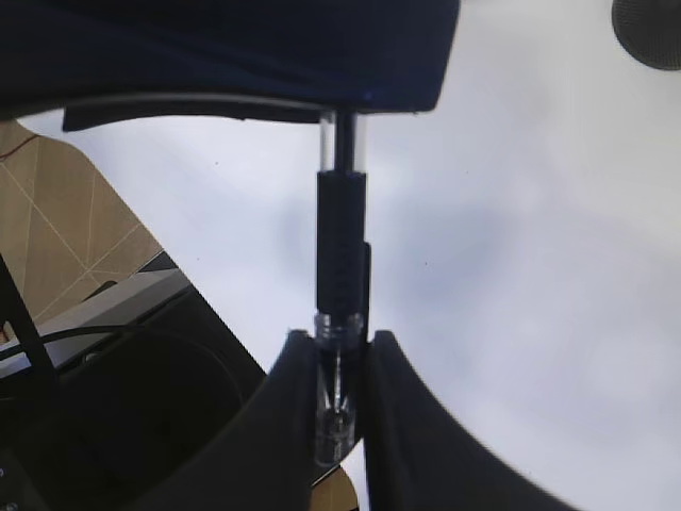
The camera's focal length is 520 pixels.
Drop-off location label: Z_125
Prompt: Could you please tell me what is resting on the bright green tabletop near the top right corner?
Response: The tabletop is white; a dark round object.

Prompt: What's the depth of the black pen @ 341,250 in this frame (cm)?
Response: 10.3

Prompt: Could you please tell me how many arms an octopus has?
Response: An octopus has eight arms.

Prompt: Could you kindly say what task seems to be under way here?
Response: Gripping or moving a pen-like object.

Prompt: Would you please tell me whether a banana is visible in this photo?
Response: No, there is no banana in view.

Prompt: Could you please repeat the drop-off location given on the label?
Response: The drop-off location is Z_125.

